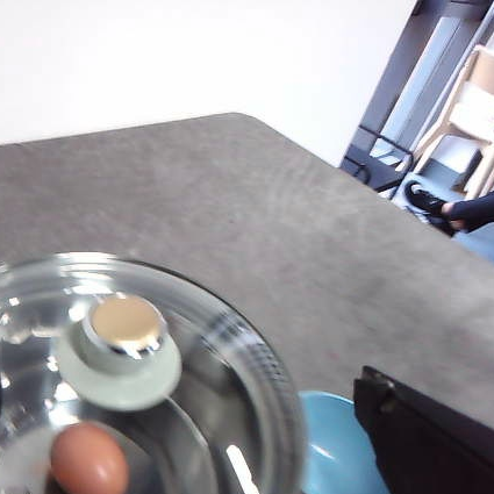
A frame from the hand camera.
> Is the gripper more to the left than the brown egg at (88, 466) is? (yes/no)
No.
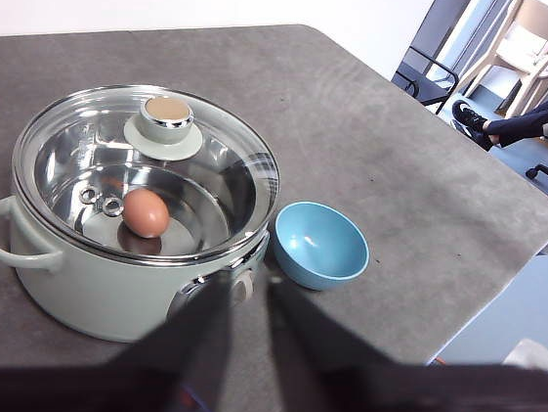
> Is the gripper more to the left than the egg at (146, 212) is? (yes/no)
No.
